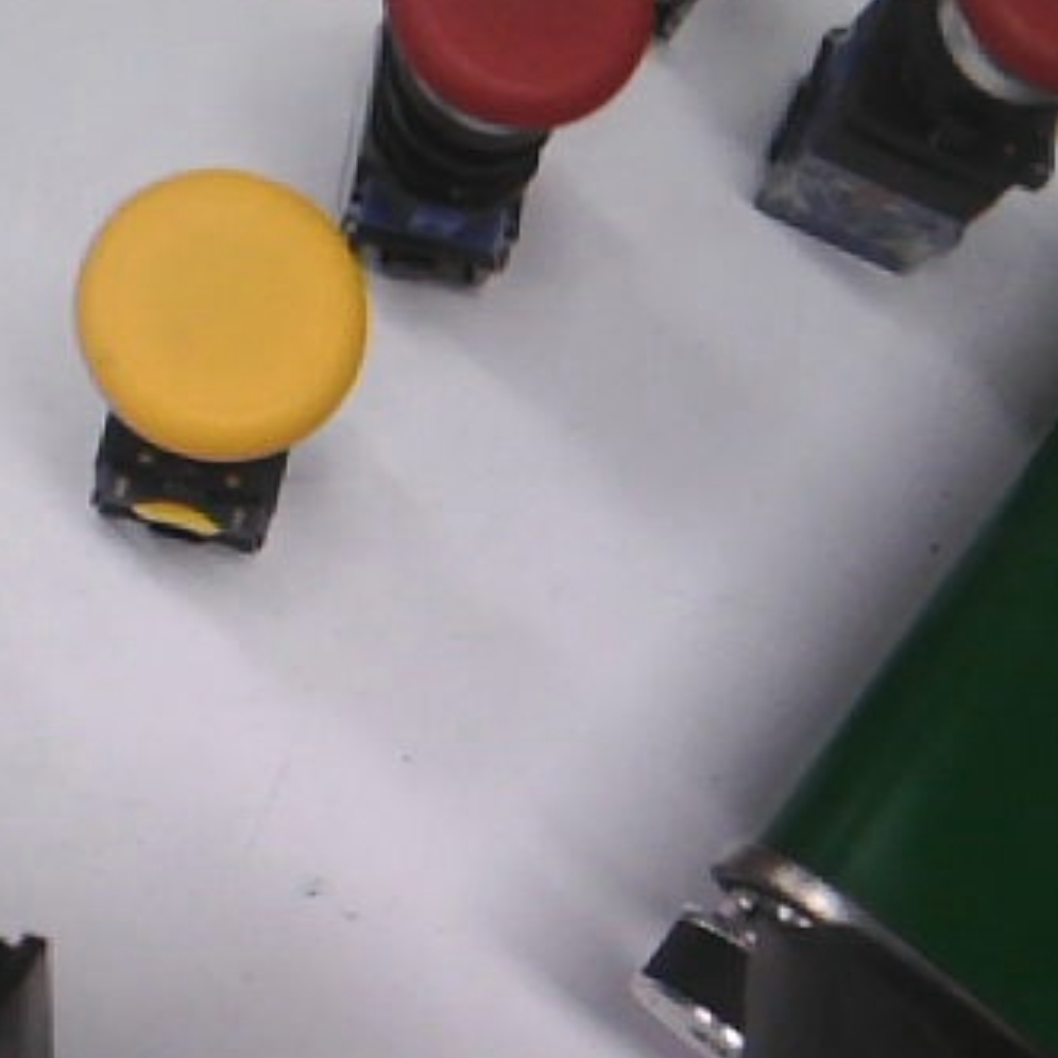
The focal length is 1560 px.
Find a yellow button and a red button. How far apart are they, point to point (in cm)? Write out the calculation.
Yellow button: at (218, 304), depth ≈ 20.2 cm
Red button: at (524, 55), depth ≈ 21.3 cm
Difference in the image plane ≈ 5.4 cm
Depth difference = 21.3 − 20.2 = 1.1 cm
Straight-line distance = √(difference in the image plane² + depth difference²) = √(5.4² + 1.1²) = 5.5 cm
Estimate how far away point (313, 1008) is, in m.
0.267
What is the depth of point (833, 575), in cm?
29.3
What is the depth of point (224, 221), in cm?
20.4
